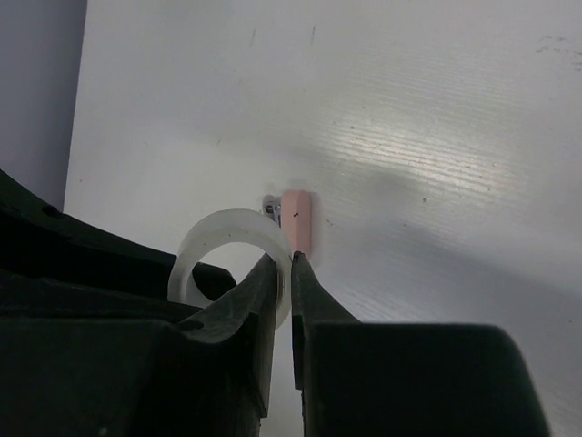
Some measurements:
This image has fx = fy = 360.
<question>Which lies at a shorter distance from the camera: the surface at (163,113) or the surface at (476,103)?</question>
<answer>That would be the surface at (476,103).</answer>
<question>What distance separates the surface at (462,39) from the camera?</question>
<answer>Approximately 0.23 m.</answer>
<question>Work out how far the surface at (131,43) is from the camera's viewpoint.</question>
<answer>0.42 m.</answer>
<question>Which of the surface at (398,66) or the surface at (110,105) is the shorter distance from the camera?</question>
<answer>It's the surface at (398,66).</answer>
<question>In the actual world, the surface at (476,103) is how far from the surface at (110,105)?</question>
<answer>They're about 0.43 m apart.</answer>
